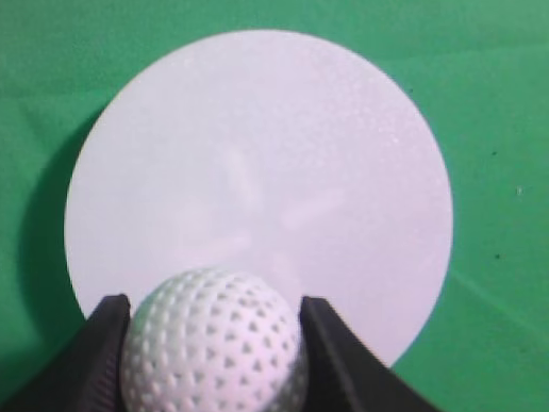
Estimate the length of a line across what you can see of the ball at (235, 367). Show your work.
True size ≈ 3.5 cm
Opposite edges: (121, 367), (306, 367)
Size in the image = 306 - 121 = 185 px
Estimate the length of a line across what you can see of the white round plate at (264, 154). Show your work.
True size ≈ 11.3 cm
Opposite edges: (79, 156), (451, 215)
Size in the image = √((451 - 79)² + (215 - 156)²) = 377 px
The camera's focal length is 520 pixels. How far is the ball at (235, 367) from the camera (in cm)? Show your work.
Distance = focal length · true size / size in the image = 520 · 3.5 / 185 = 9.8 cm
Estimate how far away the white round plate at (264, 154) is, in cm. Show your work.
Distance = focal length · true size / size in the image = 520 · 11.3 / 377 = 15.6 cm
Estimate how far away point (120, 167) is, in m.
0.154
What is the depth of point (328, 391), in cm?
9.0
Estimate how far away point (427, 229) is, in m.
0.160
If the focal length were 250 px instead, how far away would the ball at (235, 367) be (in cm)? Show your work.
Distance = focal length · true size / size in the image = 250 · 3.5 / 185 = 4.7 cm
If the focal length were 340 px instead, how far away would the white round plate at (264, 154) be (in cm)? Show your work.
Distance = focal length · true size / size in the image = 340 · 11.3 / 377 = 10.2 cm
